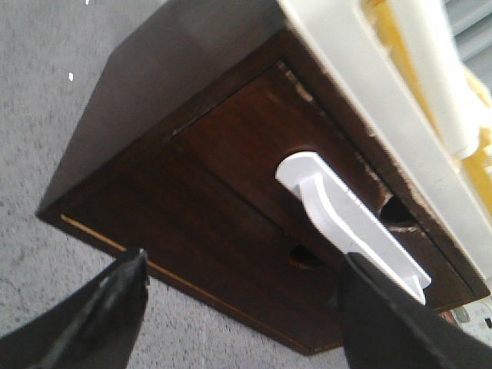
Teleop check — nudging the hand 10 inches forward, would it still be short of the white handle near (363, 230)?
No.
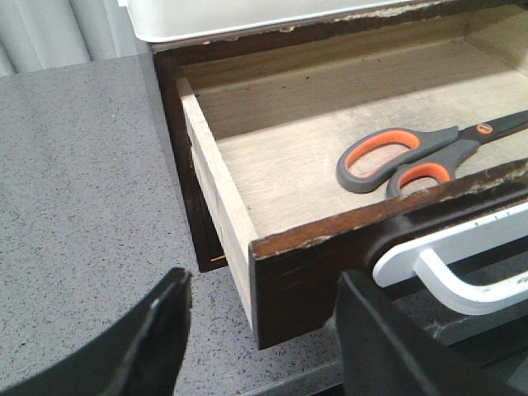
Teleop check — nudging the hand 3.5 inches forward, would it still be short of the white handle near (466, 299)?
No.
